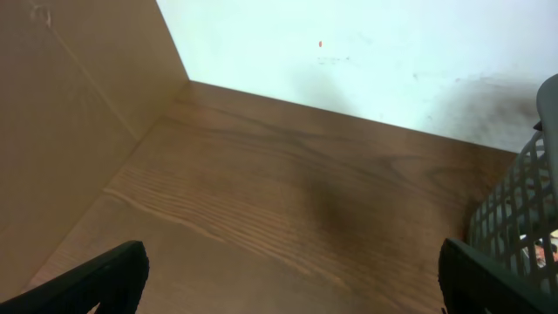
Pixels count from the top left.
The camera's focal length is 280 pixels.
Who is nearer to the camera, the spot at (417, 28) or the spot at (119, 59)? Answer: spot at (417, 28)
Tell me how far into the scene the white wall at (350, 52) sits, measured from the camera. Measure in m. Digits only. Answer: 0.519
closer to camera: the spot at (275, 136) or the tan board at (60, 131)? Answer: tan board at (60, 131)
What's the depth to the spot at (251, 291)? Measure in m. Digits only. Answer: 0.448
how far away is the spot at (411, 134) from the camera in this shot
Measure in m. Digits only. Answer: 0.599
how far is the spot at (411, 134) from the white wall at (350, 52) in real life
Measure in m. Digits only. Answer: 0.223
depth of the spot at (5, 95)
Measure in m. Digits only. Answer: 0.388
